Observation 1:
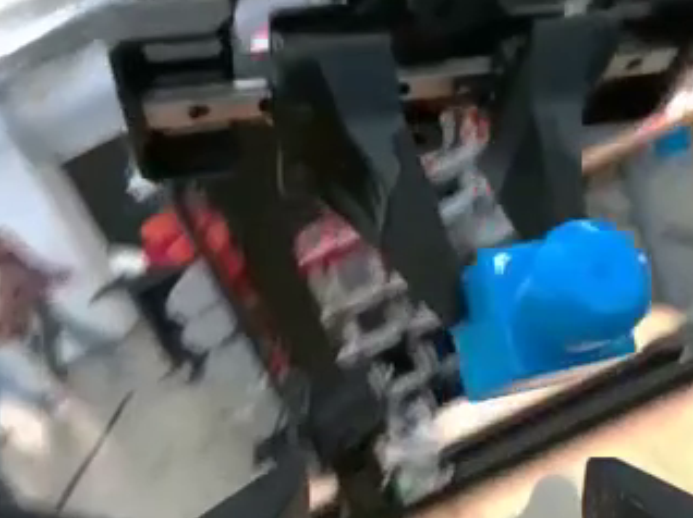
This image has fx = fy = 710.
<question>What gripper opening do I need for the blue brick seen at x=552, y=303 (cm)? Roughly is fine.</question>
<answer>About 3 cm</answer>
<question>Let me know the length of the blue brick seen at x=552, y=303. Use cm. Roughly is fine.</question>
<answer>About 5 cm</answer>
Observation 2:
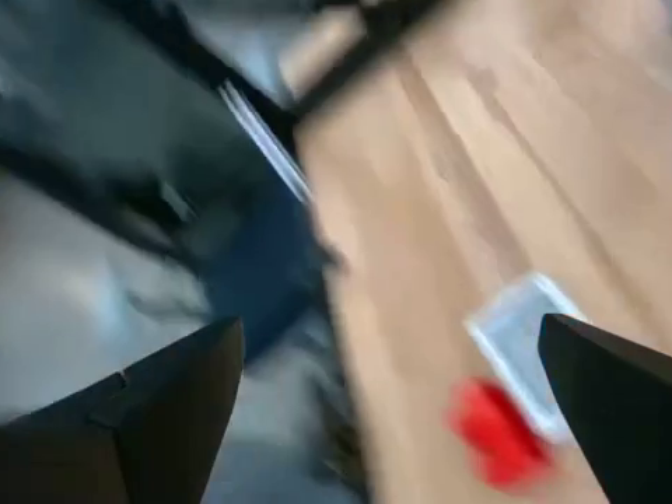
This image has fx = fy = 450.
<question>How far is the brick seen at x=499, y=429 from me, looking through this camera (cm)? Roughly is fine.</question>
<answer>About 28 cm</answer>
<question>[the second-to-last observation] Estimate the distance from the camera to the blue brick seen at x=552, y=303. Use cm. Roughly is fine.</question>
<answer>About 15 cm</answer>
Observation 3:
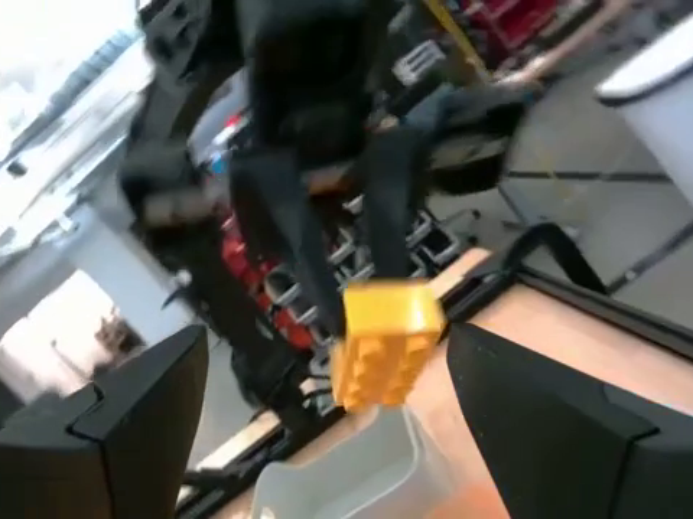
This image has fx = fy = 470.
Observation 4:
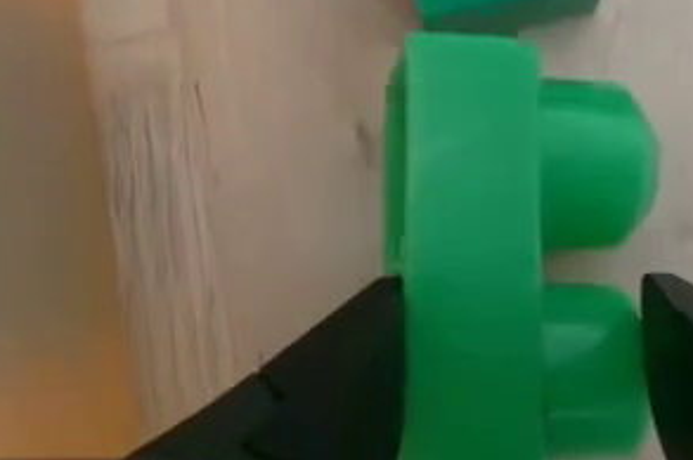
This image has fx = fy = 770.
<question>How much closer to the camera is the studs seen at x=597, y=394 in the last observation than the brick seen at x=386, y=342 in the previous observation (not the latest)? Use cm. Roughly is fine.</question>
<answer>6 cm</answer>
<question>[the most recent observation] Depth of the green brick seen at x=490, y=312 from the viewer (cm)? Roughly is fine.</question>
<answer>About 10 cm</answer>
